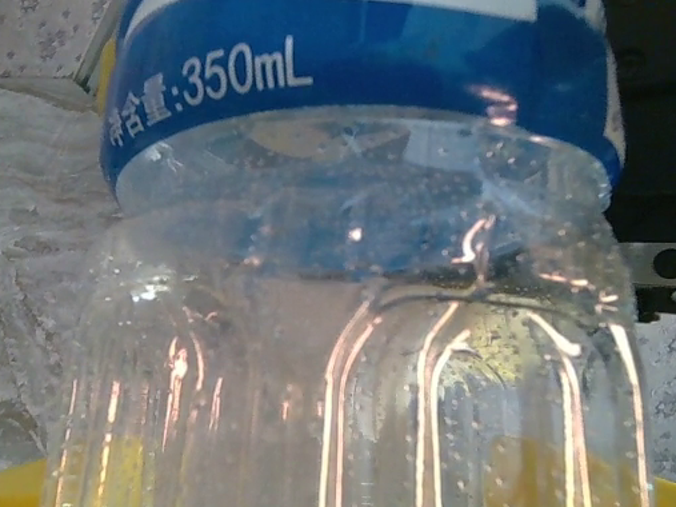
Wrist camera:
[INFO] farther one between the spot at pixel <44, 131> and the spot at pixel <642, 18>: The spot at pixel <44, 131>.
